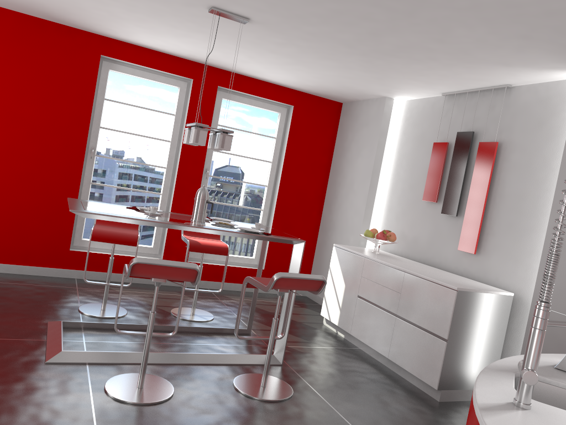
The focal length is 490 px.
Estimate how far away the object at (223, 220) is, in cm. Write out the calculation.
Edges: (210, 218), (234, 221)
Actual size ≈ 20.5 cm
Size in pixels = √((234 − 210)² + (221 − 218)²) = 24 px
Distance = focal length × actual size ÷ size in pixels = 490 × 20.5 ÷ 24 = 418.5 cm
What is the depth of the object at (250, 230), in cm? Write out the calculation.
Edges: (238, 227), (264, 231)
Actual size ≈ 20.2 cm
Size in pixels = √((264 − 238)² + (231 − 227)²) = 26 px
Distance = focal length × actual size ÷ size in pixels = 490 × 20.2 ÷ 26 = 380.7 cm
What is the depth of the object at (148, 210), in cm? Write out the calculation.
Edges: (137, 208), (159, 210)
Actual size ≈ 18.0 cm
Size in pixels = √((159 − 137)² + (210 − 208)²) = 22 px
Distance = focal length × actual size ÷ size in pixels = 490 × 18.0 ÷ 22 = 400.9 cm
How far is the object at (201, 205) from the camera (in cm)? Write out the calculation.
Edges: (204, 185), (197, 225)
Actual size ≈ 31.4 cm
Size in pixels = √((204 − 197)² + (225 − 185)²) = 41 px
Distance = focal length × actual size ÷ size in pixels = 490 × 31.4 ÷ 41 = 375.3 cm
